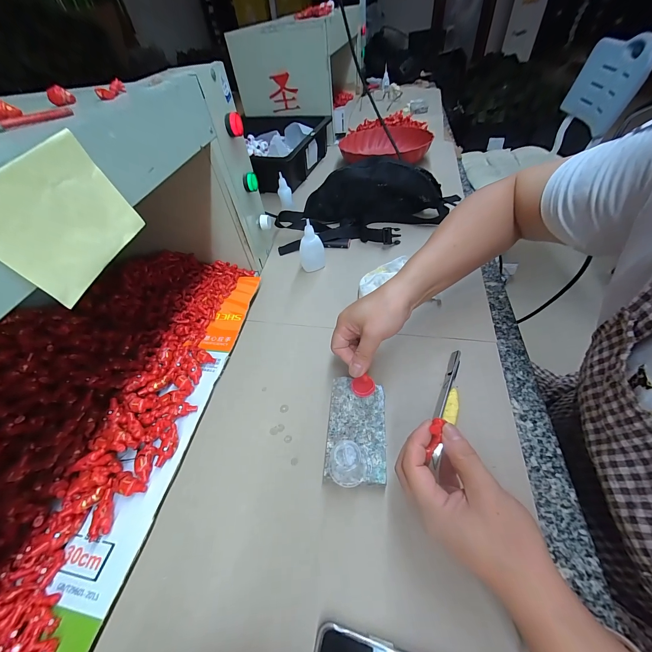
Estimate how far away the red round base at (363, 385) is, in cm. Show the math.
Edge pixels: (352, 391), (374, 381)
Physical span ≈ 2.8 cm
Span in the image = √((374 - 352)² + (391 - 381)²) = 24 px
Focal length ≈ 280 px
Distance from the camera = focal length × physical span / span in the image = 280 × 2.8 / 24 = 32.7 cm
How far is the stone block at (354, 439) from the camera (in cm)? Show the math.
Edge pixels: (350, 377), (350, 488)
Physical span ≈ 12.3 cm
Span in the image = 488 - 377 = 111 px
Distance from the camera = focal length × physical span / span in the image = 280 × 12.3 / 111 = 31.0 cm
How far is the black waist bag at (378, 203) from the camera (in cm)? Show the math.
Edge pixels: (280, 211), (458, 201)
Physical span ≈ 35.7 cm
Span in the image = √((458 - 280)² + (211 - 201)²) = 178 px
Distance from the camera = focal length × physical span / span in the image = 280 × 35.7 / 178 = 56.2 cm
